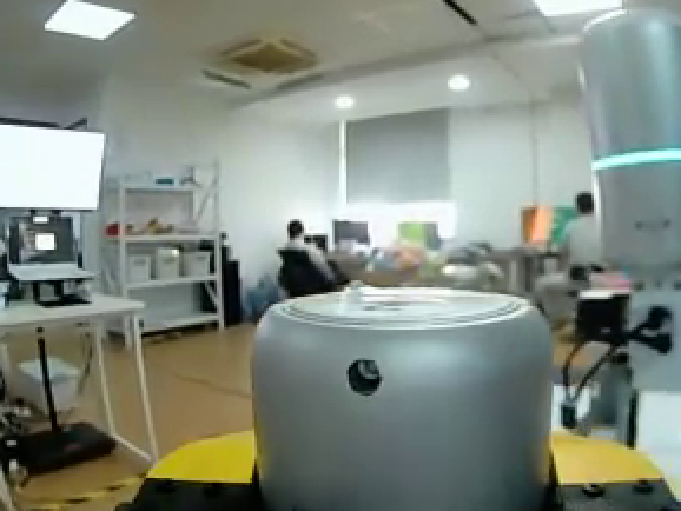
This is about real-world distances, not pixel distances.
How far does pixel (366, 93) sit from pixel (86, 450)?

The Euclidean distance from pixel (86, 450) to pixel (366, 93) measures 432 cm.

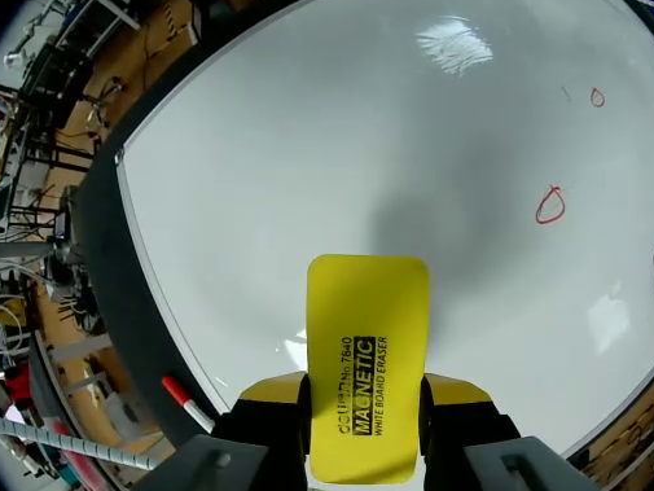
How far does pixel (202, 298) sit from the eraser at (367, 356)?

The Euclidean distance from the eraser at (367, 356) to pixel (202, 298) measures 19 cm.

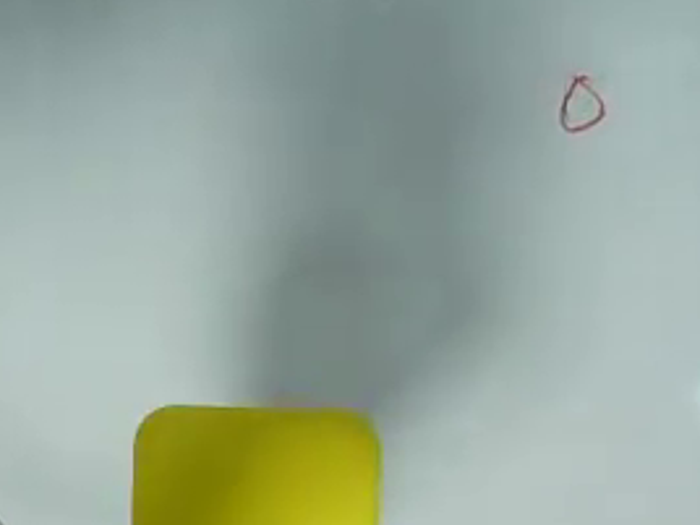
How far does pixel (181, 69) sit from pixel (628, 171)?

The Euclidean distance from pixel (628, 171) to pixel (181, 69) measures 22 cm.

